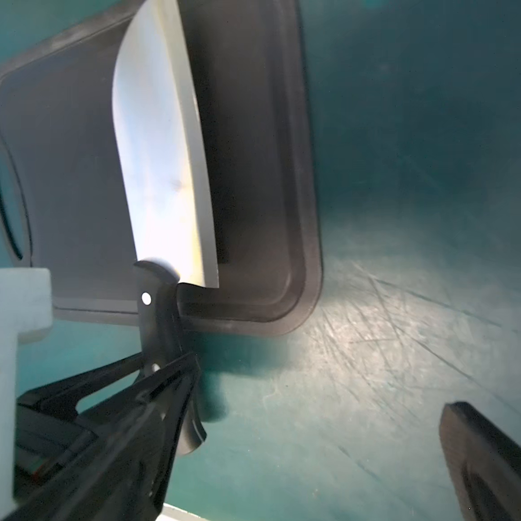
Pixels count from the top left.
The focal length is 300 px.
Prompt: In the image from the wrist camera, what shift lines the gripper up on the blade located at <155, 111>? Answer in a sentence.
Response: Move the gripper 8.2cm to the left and 8.4cm up.

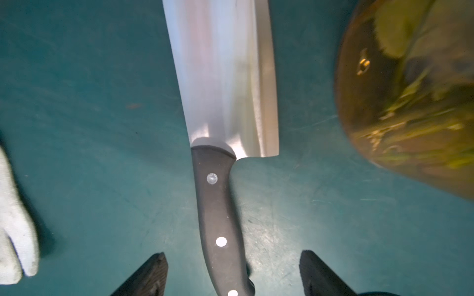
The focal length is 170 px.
Prompt: In the image from the wrist camera, what shift lines the gripper up on the blade located at <219, 32>? Answer in a sentence.
Response: Move the gripper 1.0cm to the left and 10.7cm up.

